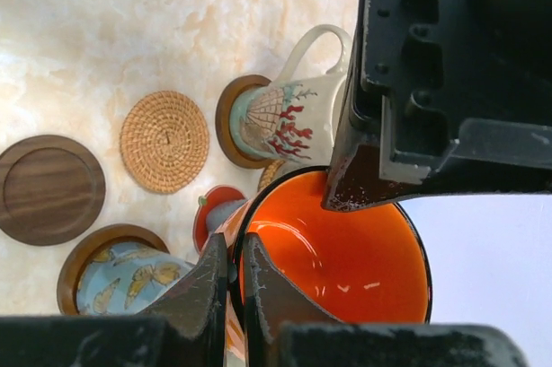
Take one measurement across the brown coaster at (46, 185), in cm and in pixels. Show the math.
Actual size ~ 8.8 cm
Edges: (45, 135), (45, 245)
Size in the image = 245 - 135 = 110 px
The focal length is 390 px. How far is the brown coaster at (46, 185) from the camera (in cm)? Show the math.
Depth = focal length * actual size / size in the image = 390 * 8.8 / 110 = 31.2 cm
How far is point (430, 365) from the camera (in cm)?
3.1
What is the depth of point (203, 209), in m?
0.425
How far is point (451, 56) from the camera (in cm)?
8.3
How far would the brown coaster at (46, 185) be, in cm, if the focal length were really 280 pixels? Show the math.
Depth = focal length * actual size / size in the image = 280 * 8.8 / 110 = 22.4 cm
